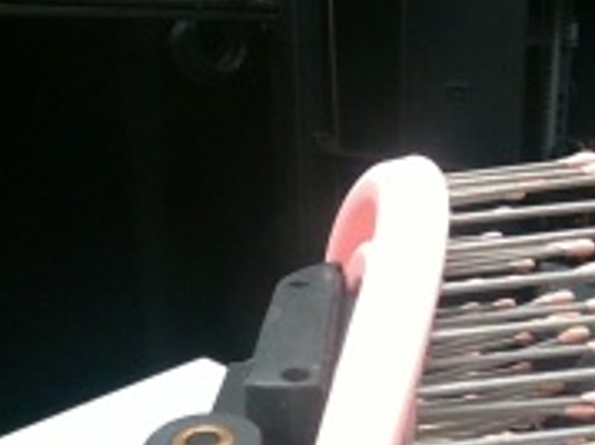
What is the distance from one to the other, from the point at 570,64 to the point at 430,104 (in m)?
0.575

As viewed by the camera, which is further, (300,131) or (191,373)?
(300,131)

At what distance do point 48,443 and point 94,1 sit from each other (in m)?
0.833

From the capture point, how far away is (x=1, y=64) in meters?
1.205

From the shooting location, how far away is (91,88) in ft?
4.304

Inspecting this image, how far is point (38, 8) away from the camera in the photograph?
3.792 feet

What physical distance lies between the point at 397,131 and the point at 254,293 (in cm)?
47.6

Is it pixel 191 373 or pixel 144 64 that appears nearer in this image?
pixel 191 373

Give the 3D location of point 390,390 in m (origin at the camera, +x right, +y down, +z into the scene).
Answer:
(0.009, 0.016, 0.069)

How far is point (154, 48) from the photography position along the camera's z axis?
1.381 metres

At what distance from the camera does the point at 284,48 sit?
1468 millimetres

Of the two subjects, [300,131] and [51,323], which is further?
[300,131]

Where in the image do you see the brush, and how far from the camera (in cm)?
(380, 376), 6.9 cm

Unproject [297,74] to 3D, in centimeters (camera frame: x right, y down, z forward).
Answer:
(0.5, -28.9, 145.9)

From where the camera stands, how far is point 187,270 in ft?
4.912

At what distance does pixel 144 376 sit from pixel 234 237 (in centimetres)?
34.0

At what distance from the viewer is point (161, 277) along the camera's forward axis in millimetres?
1462

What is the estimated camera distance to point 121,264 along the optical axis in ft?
4.591
